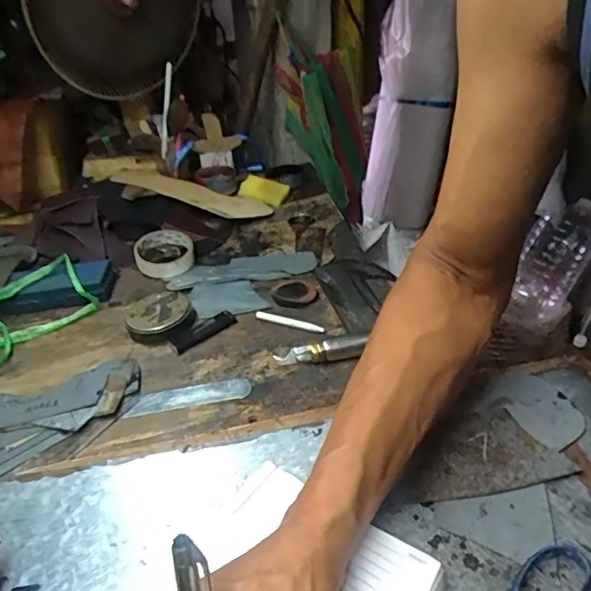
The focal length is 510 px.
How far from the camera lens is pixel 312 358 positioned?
52.0 centimetres

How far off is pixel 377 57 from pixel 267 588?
2.007m

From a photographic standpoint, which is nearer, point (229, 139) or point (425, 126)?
point (229, 139)

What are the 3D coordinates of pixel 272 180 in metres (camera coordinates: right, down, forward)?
(-0.043, -0.215, 0.951)

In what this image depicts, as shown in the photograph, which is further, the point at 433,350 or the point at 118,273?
the point at 118,273

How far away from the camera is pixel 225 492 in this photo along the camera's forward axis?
0.384 metres

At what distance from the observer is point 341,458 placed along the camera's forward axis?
1.019 ft

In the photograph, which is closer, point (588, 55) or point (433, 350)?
point (588, 55)

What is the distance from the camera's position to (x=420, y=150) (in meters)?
1.905

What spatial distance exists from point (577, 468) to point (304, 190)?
0.710 m

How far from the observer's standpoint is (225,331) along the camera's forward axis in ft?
1.921

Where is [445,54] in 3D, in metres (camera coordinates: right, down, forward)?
(0.521, -0.836, 1.764)

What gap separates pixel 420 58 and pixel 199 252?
1392 millimetres

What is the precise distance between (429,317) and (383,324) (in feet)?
0.110

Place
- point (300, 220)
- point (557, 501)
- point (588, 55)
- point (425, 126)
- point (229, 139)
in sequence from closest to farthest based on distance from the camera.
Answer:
point (588, 55), point (557, 501), point (300, 220), point (229, 139), point (425, 126)

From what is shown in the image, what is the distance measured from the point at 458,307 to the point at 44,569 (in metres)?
0.342

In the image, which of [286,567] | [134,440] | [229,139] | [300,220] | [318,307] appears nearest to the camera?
[286,567]

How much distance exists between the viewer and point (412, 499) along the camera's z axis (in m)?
0.355

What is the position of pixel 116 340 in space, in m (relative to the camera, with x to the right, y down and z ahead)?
(-0.209, 0.053, 0.595)

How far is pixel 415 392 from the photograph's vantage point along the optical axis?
0.339 metres

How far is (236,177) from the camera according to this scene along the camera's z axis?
100.0cm

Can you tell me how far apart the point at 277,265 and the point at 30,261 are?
0.394 meters

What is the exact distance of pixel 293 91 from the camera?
0.950m
